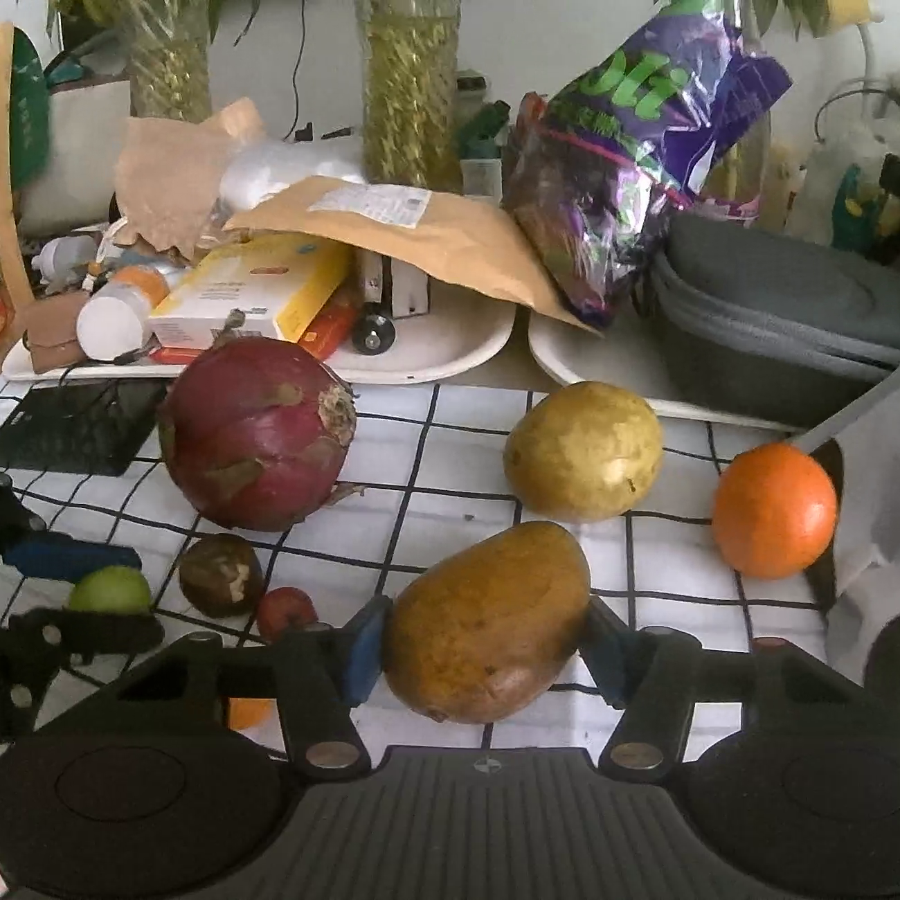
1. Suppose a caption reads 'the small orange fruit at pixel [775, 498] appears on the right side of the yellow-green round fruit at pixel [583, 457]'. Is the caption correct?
Yes.
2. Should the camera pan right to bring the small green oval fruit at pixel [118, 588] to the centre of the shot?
No.
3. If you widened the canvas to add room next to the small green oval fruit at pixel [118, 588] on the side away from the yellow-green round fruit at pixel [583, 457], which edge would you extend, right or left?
Left.
